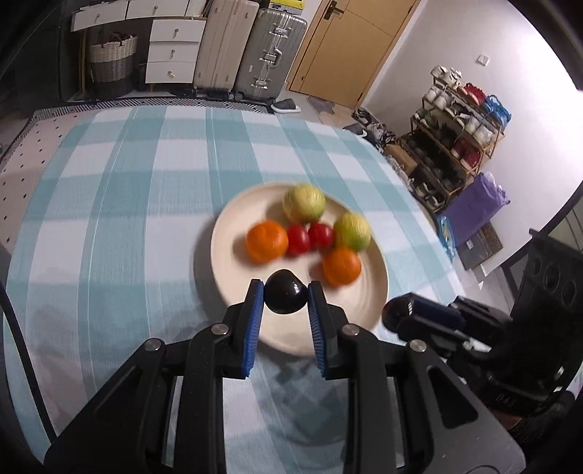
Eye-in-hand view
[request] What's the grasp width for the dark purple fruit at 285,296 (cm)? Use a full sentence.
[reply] The real-world width of the dark purple fruit at 285,296 is close to 2.6 centimeters.
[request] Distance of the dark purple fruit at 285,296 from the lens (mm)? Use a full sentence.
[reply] The estimated depth of the dark purple fruit at 285,296 from the camera is 122 millimeters.
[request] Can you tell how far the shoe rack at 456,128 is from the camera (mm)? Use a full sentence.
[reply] The shoe rack at 456,128 sits 1241 millimeters from the camera.
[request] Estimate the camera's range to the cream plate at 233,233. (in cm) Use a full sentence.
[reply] Relative to the camera, the cream plate at 233,233 sits at a depth of 23.1 centimeters.
